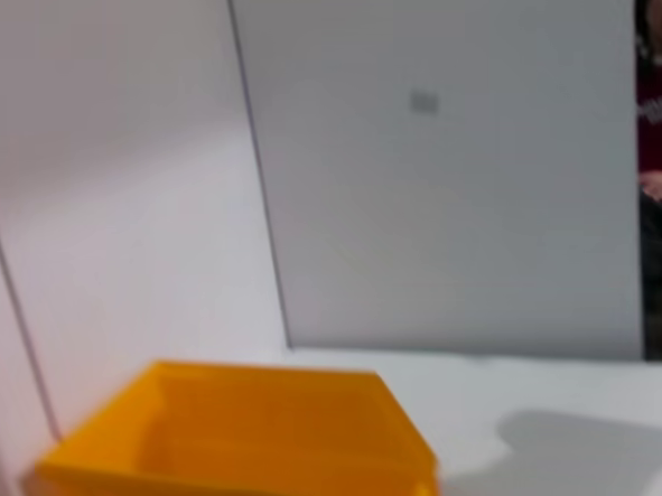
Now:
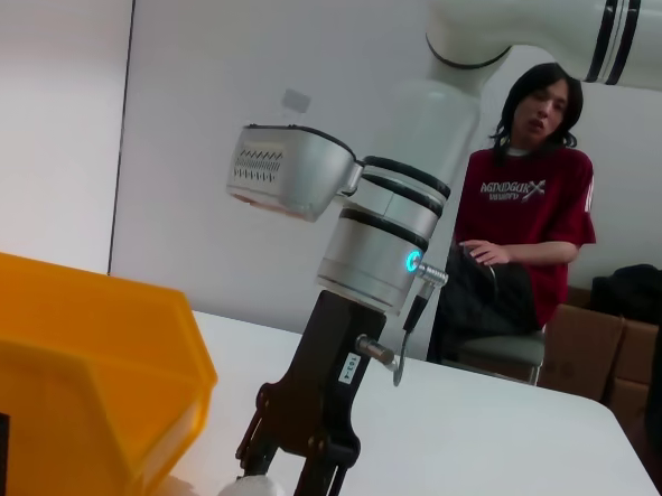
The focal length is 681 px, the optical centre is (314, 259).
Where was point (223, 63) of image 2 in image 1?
[336, 71]
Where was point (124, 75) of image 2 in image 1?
[244, 110]
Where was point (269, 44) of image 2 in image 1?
[380, 39]
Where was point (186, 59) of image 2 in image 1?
[299, 78]
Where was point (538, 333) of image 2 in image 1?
out of view
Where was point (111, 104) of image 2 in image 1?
[238, 143]
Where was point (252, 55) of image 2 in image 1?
[365, 55]
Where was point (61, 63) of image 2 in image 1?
[184, 123]
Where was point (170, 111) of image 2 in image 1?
[295, 134]
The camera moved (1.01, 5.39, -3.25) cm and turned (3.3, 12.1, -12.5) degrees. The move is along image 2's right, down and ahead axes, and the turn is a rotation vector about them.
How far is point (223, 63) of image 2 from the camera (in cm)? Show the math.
In image 1: (336, 71)
Lens distortion: small
Without the rotation = (336, 71) rotated by (-3.3, -12.1, 12.5) degrees = (229, 104)
Parallax in y = 104 - 63 = 41 px
Pixels from centre = 104 - 259 = -155 px
Depth = (focal length × move down - pixels from centre × move ahead) / parallax = (681 × 5.39 - (-155) × (-3.25)) / 41 = (3670.59 - 503.75) / 41 = 3166.84 / 41 = 77.2 cm
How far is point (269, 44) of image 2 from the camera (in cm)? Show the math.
In image 1: (380, 39)
Lens distortion: small
Without the rotation = (380, 39) rotated by (-3.3, -12.1, 12.5) degrees = (278, 86)
Parallax in y = 86 - 44 = 42 px
Pixels from centre = 86 - 259 = -173 px
Depth = (focal length × move down - pixels from centre × move ahead) / parallax = (681 × 5.39 - (-173) × (-3.25)) / 42 = (3670.59 - 562.25) / 42 = 3108.34 / 42 = 74.0 cm
